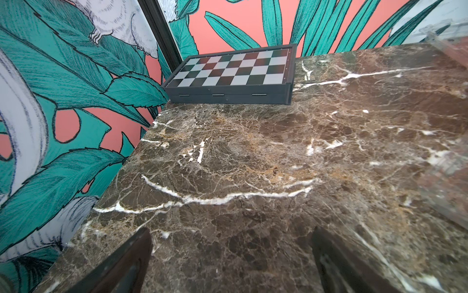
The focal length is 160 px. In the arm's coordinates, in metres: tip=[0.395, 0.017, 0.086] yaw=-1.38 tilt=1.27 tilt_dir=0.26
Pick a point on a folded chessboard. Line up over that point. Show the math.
Folded chessboard: at (232, 73)
Going straight down, the gripper lands at: (248, 264)
Gap right in the image ~ 0.001 m
Gap up in the image ~ 0.263 m
Image right, in the arm's axes = (cos(yaw), sin(yaw)) = (cos(-1.38), sin(-1.38)) = (0.190, -0.982)
Image up, in the arm's axes = (-sin(yaw), cos(yaw)) = (0.982, 0.190)
Move = gap right * image right + gap up * image up = 0.001 * (0.190, -0.982) + 0.263 * (0.982, 0.190) = (0.258, 0.049) m
Goal = tip + move = (0.395, 0.017) + (0.258, 0.049) = (0.653, 0.066) m
Length of the move = sqrt(0.258**2 + 0.049**2) = 0.263 m
Already lined up (within 0.02 m)? 0.263 >= 0.02, so no
